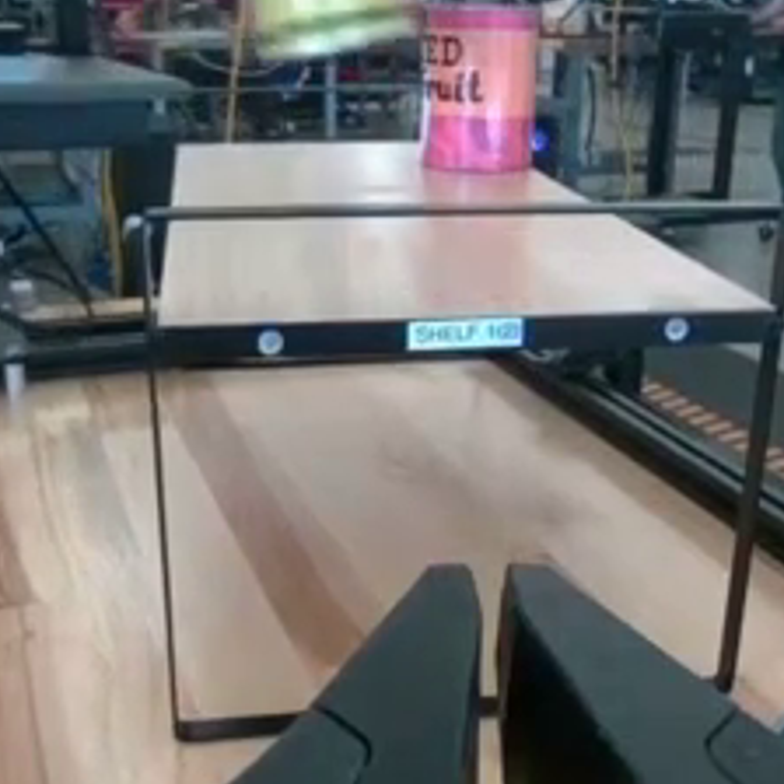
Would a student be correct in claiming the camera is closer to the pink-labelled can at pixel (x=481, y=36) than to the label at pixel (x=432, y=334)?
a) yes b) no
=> b)
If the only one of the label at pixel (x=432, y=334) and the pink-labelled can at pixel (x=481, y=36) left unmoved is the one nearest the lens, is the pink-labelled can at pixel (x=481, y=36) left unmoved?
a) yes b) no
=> b)
